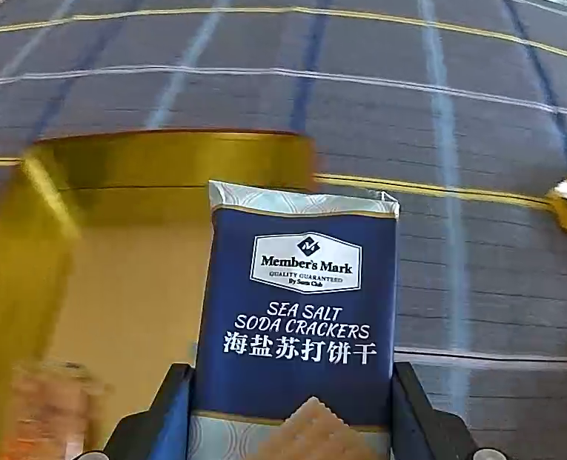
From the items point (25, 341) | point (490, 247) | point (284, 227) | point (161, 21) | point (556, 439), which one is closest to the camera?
point (284, 227)

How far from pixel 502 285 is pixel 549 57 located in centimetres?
28.0

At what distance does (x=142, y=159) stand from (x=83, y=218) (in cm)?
5.9

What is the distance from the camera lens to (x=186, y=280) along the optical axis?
244 mm

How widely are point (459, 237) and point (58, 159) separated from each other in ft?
0.802

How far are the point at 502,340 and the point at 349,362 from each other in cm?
14.6

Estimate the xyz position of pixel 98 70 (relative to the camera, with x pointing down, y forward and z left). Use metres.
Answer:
(-0.144, 0.367, 0.164)

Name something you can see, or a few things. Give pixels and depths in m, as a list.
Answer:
- open gold box (50,229): 0.263 m
- orange wrapped snack (46,410): 0.181 m

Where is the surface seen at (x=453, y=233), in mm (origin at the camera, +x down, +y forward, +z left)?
(1, 255, -99)

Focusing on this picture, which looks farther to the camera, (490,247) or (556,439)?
(490,247)

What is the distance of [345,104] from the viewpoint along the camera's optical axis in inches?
12.68

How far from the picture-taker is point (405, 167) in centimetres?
28.6

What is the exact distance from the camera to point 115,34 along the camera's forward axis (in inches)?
15.84

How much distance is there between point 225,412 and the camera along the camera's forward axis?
0.104 m

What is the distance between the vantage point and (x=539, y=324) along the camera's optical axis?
21.9 centimetres

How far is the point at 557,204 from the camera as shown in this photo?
0.256 m

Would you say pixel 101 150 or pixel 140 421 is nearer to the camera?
pixel 140 421

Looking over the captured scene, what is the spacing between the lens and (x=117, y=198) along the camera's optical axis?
26.7cm
